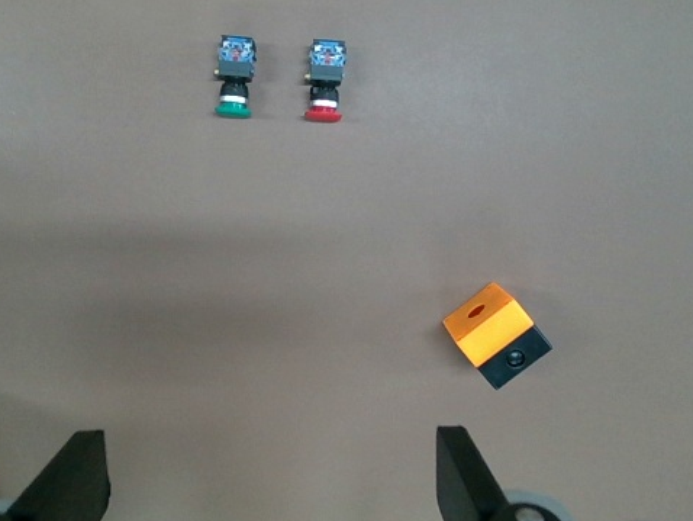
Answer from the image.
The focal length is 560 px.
**I want to know how far the point at column 529, row 299 is from the point at column 496, row 51. Report lengths in millimetres. No need to be exact.**
269

**Along the viewing direction, how far away is the point at column 673, row 145 in millimetres? No need to be exact.**
605

**Range to the point at column 54, row 161 in millimetres? No need to be exact.**
590

**I need to know if the point at column 503, row 167 is closer than 420 millimeters to the camera. Answer yes or no.**
No.

**How far does the camera sit from the point at column 505, row 330 in millimetres? No need to be exact.**
561

